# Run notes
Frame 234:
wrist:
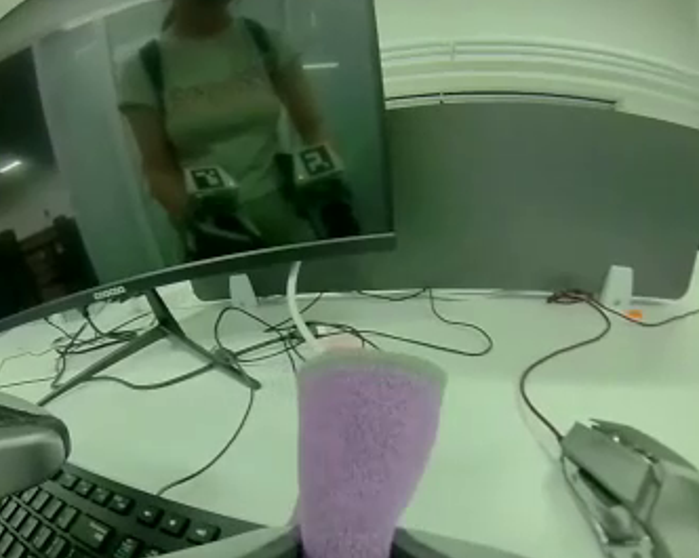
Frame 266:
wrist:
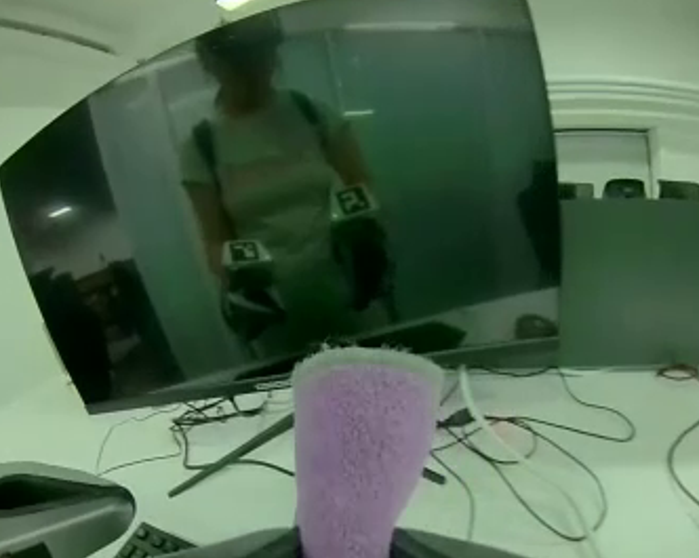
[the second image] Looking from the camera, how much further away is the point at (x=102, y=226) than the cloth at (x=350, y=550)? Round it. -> about 0.25 m
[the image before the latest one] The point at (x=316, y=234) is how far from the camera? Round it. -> about 0.31 m
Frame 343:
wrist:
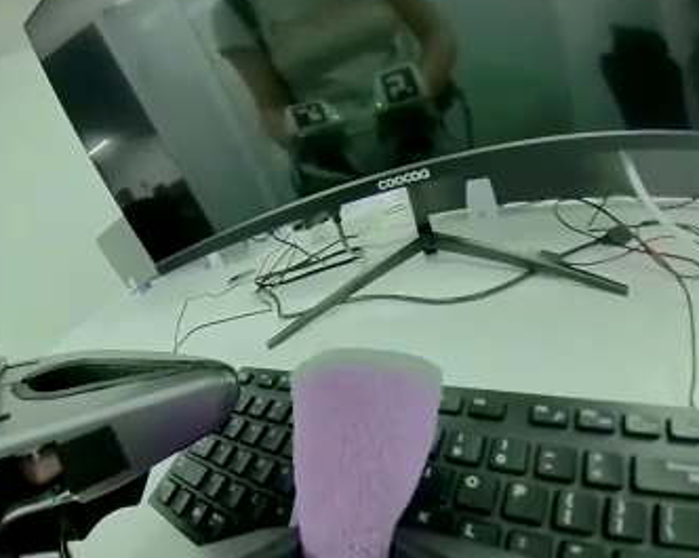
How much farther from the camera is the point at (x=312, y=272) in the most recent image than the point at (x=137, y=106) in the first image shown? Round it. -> 0.22 m
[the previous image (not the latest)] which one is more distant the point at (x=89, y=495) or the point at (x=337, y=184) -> the point at (x=337, y=184)
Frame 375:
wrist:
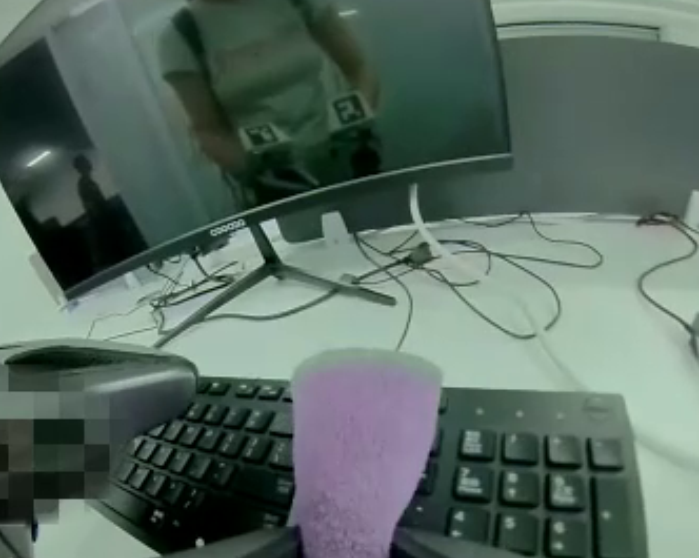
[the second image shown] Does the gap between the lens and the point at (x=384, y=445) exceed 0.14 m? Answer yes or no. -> no
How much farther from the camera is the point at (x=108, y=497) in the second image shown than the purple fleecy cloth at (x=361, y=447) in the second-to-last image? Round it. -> 0.03 m
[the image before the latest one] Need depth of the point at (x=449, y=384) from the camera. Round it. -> about 0.20 m
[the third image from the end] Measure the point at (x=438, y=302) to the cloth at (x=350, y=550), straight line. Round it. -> about 0.26 m
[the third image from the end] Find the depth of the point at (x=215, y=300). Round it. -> about 0.32 m
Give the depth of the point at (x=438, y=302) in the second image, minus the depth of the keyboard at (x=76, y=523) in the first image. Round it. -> 0.19 m
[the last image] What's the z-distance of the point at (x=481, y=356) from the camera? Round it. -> about 0.22 m
